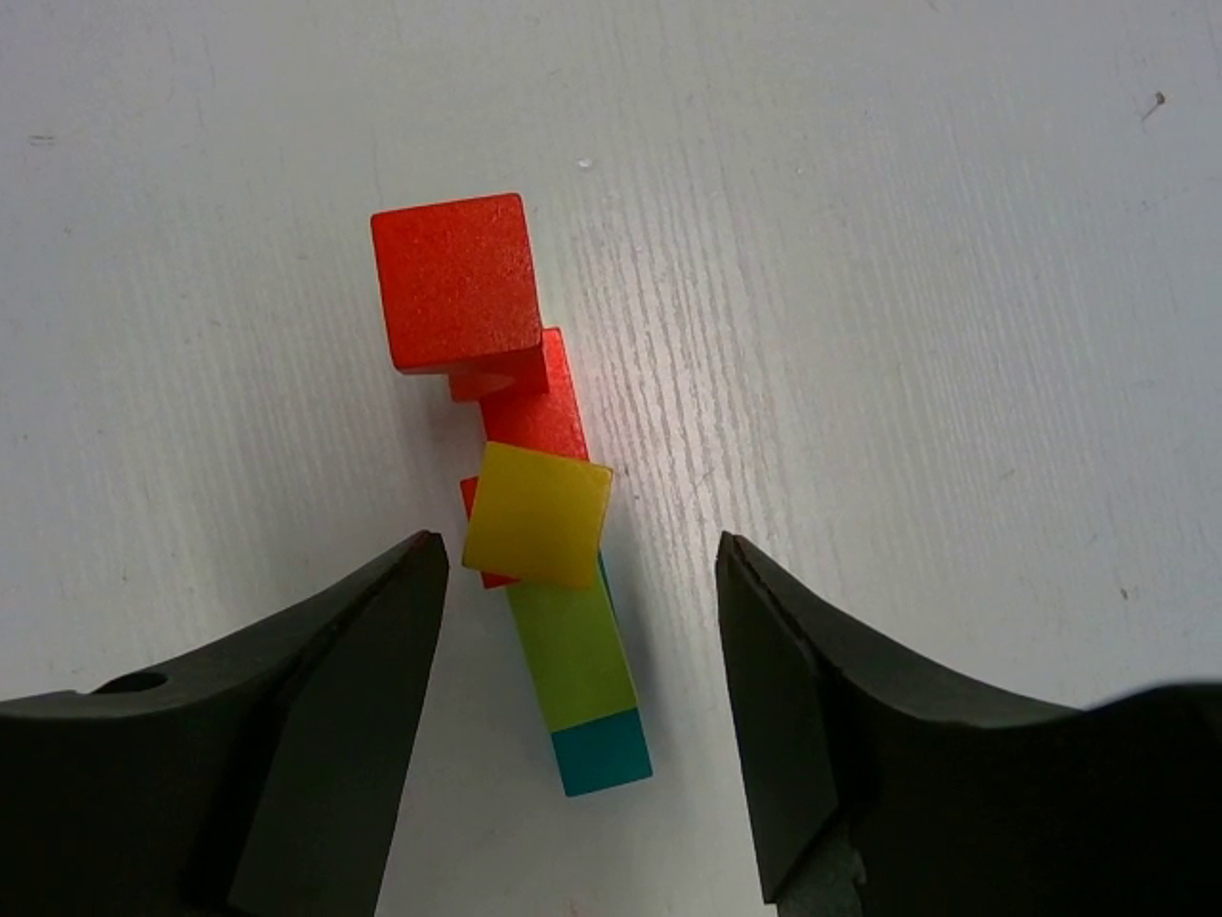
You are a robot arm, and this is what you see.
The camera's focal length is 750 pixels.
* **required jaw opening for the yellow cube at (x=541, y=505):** 2.5 cm
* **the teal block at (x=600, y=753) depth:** 20.4 cm
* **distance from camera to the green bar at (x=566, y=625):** 19.1 cm
